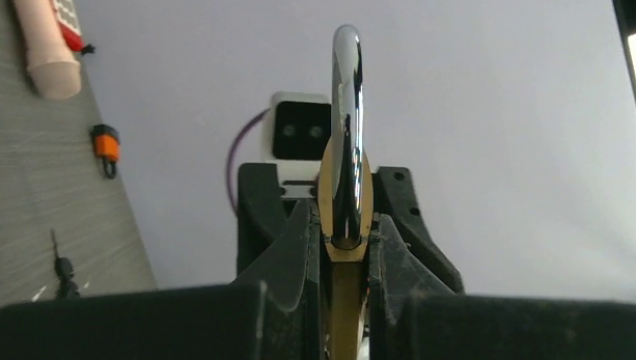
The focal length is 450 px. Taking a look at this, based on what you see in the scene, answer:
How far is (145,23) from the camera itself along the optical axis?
73.2 cm

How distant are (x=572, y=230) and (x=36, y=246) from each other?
0.834 metres

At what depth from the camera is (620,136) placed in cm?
80.7

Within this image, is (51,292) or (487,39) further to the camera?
(487,39)

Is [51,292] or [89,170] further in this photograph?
[89,170]

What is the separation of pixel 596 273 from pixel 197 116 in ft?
2.594

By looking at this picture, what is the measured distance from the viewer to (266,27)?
74.6 centimetres

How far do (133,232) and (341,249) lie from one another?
2.072 feet

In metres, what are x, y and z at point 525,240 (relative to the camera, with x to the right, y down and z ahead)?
(0.390, 0.113, 0.808)

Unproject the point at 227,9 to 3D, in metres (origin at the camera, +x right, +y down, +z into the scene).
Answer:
(-0.145, -0.278, 0.739)

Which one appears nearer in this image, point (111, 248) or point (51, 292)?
point (51, 292)

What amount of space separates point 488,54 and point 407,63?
6.04 inches

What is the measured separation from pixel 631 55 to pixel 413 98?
203.0 cm

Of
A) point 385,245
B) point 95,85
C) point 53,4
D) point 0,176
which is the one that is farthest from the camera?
point 95,85

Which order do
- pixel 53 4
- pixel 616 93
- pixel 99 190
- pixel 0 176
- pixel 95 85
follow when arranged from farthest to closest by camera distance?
pixel 616 93 → pixel 95 85 → pixel 99 190 → pixel 53 4 → pixel 0 176

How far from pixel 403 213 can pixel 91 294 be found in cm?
41.0

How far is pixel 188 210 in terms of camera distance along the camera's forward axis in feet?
2.473

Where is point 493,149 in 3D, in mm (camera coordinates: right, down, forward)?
(321, -55, 791)

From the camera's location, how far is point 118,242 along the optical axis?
629mm

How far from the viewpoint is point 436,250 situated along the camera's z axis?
214mm

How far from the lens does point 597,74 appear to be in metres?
0.796

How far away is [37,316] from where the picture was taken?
3.6 cm

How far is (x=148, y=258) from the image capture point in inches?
28.22
